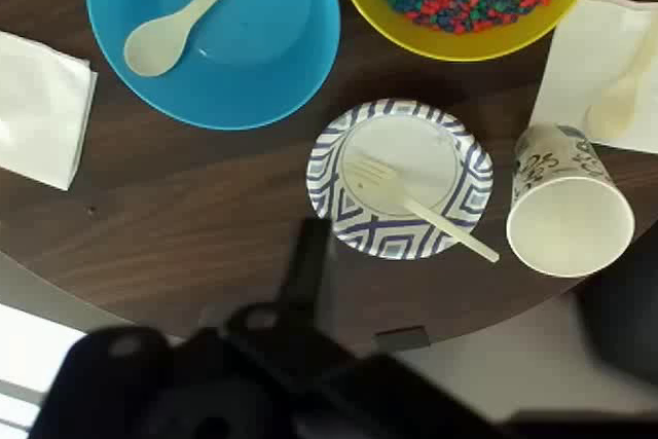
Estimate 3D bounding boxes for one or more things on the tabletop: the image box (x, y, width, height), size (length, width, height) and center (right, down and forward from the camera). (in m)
- paper cup: [507, 124, 127, 154], [0.085, 0.083, 0.112], [0.179, -0.025, 0.574] m

